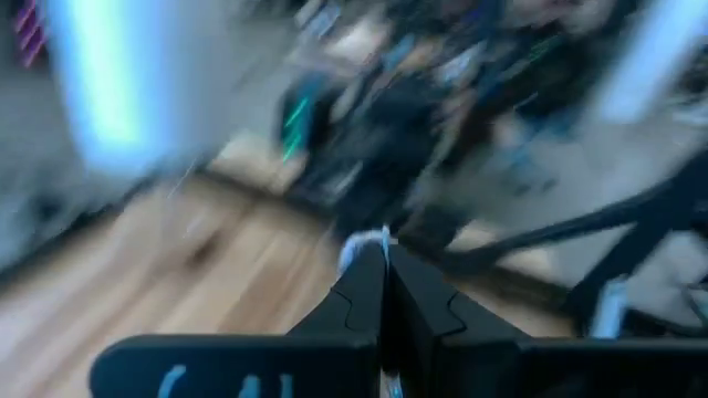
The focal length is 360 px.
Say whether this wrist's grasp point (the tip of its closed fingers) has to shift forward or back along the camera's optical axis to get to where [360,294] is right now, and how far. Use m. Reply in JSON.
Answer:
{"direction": "back", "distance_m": 0.037}

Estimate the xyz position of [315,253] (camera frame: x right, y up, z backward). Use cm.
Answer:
(-6.3, -7.9, -55.7)

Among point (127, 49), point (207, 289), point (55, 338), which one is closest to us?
point (127, 49)

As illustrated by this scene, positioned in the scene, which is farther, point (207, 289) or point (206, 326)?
point (207, 289)

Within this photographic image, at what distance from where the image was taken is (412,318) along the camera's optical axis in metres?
0.075

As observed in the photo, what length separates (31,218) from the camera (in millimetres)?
485

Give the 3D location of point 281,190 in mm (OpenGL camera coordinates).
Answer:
(-134, 21, -641)

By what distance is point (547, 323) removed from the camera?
1.772 ft

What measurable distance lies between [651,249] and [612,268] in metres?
0.055

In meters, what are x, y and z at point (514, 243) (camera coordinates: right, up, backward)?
(0.233, -0.061, -0.526)

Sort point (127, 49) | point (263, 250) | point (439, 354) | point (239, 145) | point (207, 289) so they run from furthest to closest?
point (239, 145) → point (263, 250) → point (207, 289) → point (127, 49) → point (439, 354)

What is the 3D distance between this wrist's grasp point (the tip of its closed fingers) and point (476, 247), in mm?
488

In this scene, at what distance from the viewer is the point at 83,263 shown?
0.457m

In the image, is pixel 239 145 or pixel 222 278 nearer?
pixel 222 278

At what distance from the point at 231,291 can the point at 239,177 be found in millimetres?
242

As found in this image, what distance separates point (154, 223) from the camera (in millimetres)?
492

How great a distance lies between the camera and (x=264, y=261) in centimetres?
52.3

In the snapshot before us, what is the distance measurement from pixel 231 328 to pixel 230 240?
0.152 meters

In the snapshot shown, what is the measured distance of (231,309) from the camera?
0.449 metres

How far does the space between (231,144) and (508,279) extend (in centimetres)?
57.8

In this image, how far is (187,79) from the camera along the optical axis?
0.344 meters

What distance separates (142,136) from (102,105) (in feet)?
0.146

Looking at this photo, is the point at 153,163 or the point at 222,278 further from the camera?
the point at 222,278

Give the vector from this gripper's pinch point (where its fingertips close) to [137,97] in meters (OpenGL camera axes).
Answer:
(-0.220, 0.119, -0.230)

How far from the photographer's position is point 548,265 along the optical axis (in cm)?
62.4

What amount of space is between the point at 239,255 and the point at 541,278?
1.596ft

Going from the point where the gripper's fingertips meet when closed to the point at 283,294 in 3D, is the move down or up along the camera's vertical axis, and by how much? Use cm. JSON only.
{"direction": "down", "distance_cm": 10.5}
